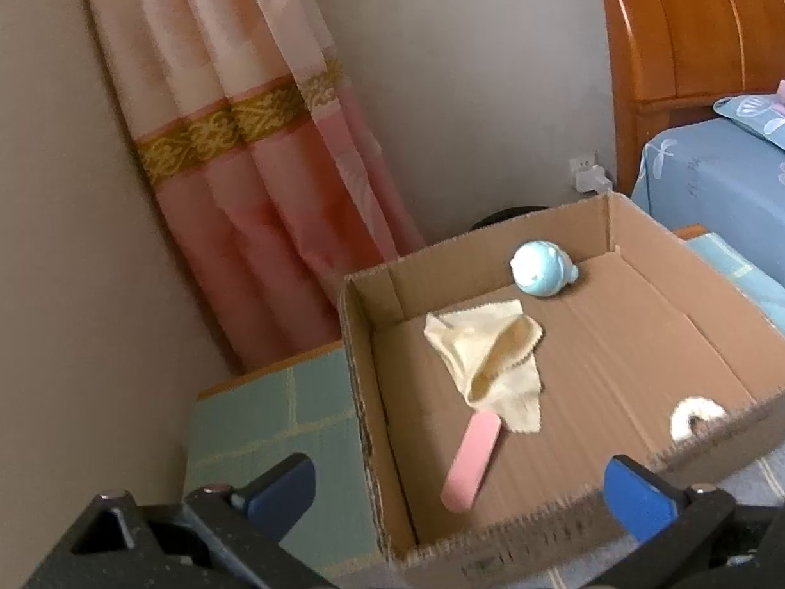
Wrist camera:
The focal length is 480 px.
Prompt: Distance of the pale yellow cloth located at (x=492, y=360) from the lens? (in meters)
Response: 0.341 m

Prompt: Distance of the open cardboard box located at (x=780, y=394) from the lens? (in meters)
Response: 0.214 m

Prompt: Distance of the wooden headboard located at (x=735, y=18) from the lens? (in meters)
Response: 0.833 m

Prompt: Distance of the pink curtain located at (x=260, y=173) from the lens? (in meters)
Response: 0.556 m

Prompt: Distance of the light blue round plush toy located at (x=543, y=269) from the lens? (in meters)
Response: 0.377 m

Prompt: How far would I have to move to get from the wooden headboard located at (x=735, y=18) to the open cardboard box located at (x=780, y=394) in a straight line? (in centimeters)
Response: 117.7 cm

